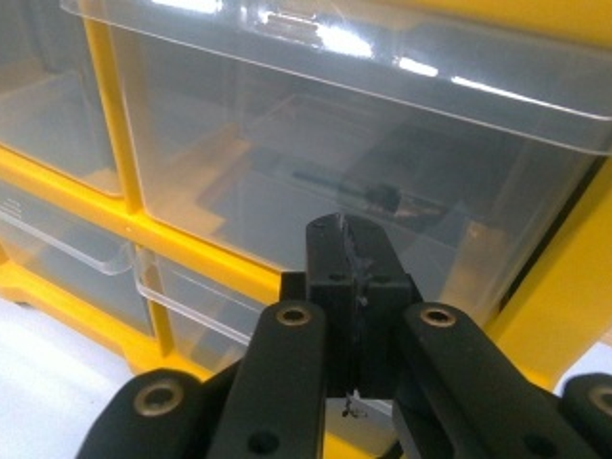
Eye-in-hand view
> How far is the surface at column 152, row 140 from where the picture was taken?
about 12.3 cm
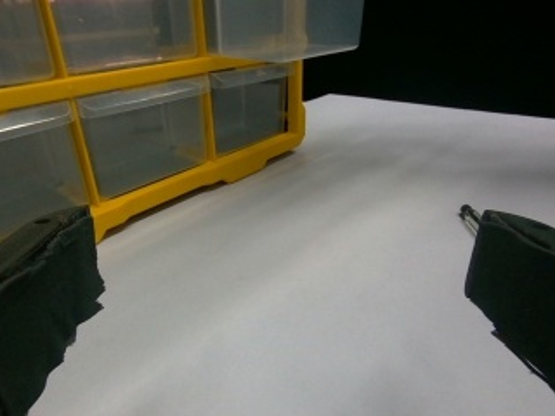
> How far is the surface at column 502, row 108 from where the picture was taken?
about 60.0 cm
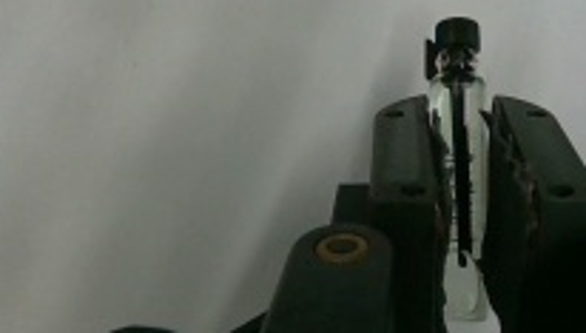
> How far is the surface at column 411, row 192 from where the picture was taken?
about 7.7 cm
